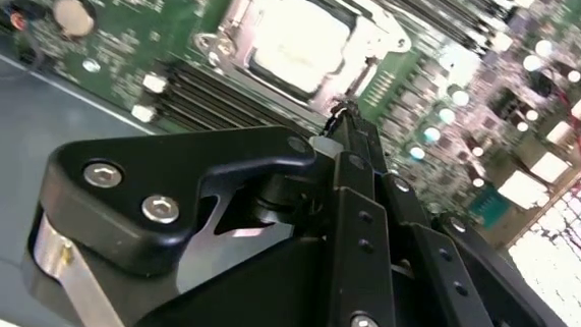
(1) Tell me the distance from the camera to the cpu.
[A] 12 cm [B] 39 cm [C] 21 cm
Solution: C
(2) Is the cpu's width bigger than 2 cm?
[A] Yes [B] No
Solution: A
